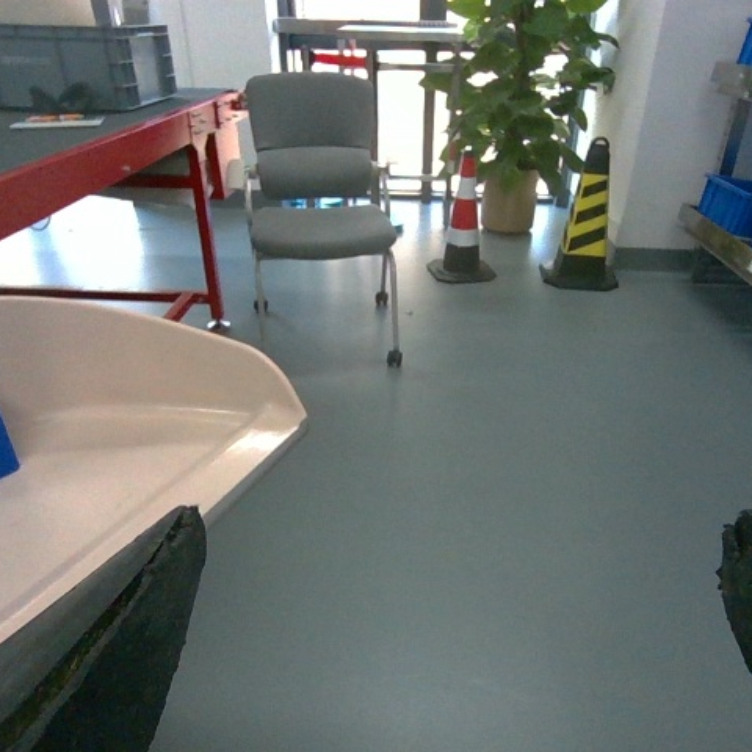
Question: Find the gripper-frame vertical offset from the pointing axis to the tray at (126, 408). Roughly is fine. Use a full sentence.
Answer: The gripper's vertical error to the tray at (126, 408), expressed in its own frame, is 8 centimetres down.

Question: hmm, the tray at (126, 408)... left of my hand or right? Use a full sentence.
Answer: Relative to the end effector, the tray at (126, 408) falls on the left.

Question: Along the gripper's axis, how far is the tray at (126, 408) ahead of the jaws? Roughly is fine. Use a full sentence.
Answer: Only counting the approach direction, the tray at (126, 408) is forward of the fingertip plane by 17 centimetres.

